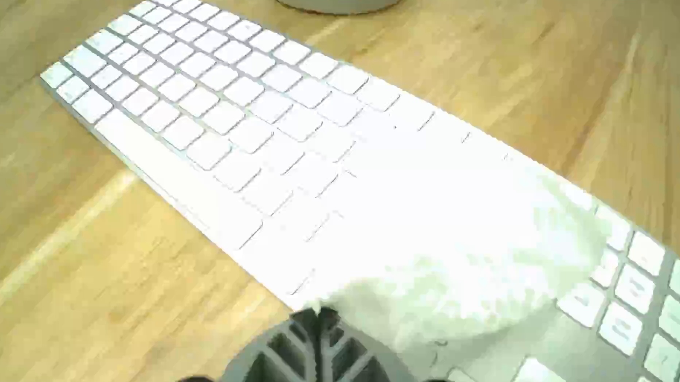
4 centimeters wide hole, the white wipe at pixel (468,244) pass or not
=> No.
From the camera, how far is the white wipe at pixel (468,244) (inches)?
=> Approximately 5.1 inches.
